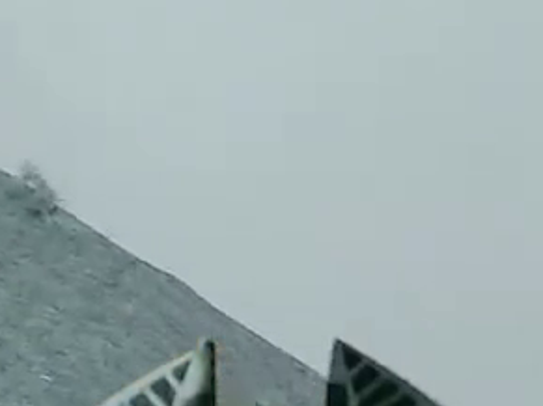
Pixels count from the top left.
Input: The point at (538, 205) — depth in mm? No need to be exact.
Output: It's roughly 471 mm from the lens.
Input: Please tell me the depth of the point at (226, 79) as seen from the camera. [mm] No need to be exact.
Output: I'd say 465 mm.
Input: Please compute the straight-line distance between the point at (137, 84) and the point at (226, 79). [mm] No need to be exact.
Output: Around 51 mm, point to point.
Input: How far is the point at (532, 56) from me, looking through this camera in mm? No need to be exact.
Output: Around 438 mm.
